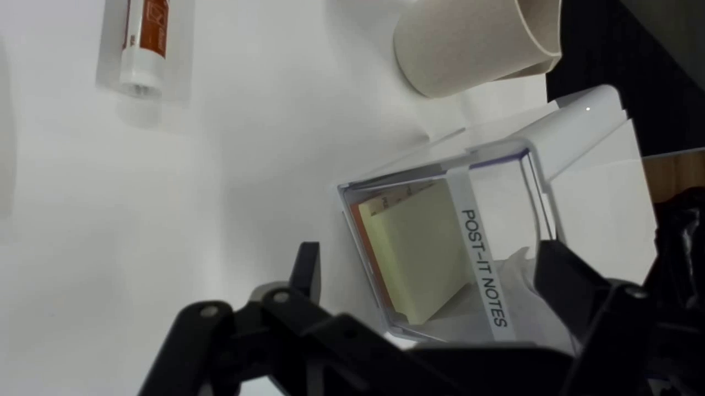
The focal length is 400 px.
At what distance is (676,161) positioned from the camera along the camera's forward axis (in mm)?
1526

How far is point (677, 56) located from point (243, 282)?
5.148 meters

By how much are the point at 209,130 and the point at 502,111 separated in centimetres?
31.2

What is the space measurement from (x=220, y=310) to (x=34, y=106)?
5.32 inches

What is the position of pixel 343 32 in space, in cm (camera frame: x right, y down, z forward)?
(-0.9, -12.0, 28.7)

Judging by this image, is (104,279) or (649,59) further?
(649,59)

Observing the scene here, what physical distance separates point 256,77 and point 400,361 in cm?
20.0

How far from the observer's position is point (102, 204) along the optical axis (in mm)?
182

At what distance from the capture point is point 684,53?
13.421 feet

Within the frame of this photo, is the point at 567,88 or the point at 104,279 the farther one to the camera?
the point at 567,88

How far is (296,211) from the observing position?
0.247m

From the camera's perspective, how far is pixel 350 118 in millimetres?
283

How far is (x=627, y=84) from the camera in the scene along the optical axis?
114.27 inches

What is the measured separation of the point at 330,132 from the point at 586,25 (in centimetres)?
289.4

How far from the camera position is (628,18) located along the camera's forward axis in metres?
3.095

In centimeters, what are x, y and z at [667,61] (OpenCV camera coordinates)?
(283.3, -126.9, 367.1)

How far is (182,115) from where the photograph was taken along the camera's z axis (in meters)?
0.209

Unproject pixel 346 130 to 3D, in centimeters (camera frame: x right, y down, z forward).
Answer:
(-0.7, -4.9, 28.0)

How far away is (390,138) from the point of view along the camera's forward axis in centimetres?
30.7

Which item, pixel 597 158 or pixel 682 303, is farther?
pixel 682 303

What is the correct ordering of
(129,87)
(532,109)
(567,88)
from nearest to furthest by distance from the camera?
1. (129,87)
2. (532,109)
3. (567,88)

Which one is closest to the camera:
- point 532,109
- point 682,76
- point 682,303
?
point 532,109

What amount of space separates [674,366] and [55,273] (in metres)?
0.223
